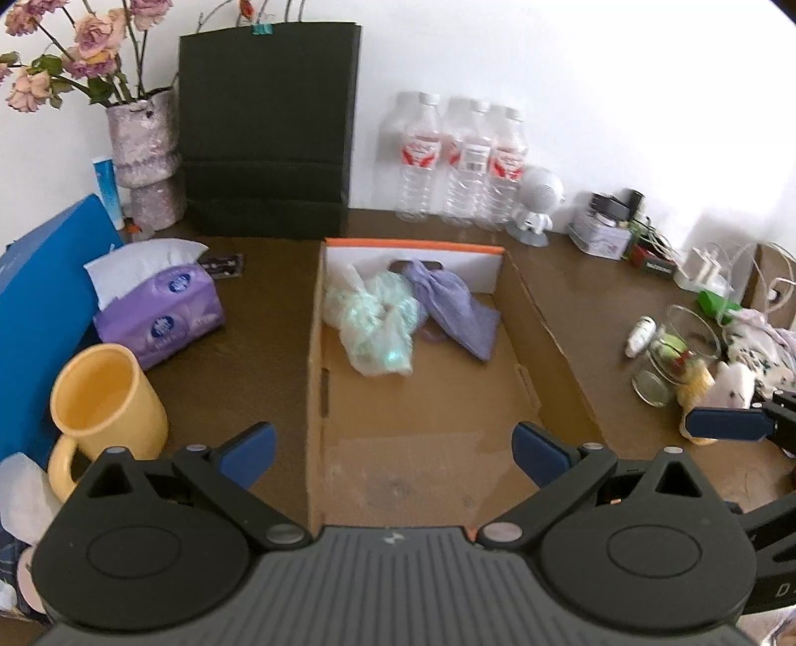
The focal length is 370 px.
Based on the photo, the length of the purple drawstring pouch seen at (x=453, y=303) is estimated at 13.0 cm.
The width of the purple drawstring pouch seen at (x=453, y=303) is 5.3 cm.
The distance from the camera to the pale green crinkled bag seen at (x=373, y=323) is 34.9 cm.
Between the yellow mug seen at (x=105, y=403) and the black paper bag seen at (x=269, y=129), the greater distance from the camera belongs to the black paper bag.
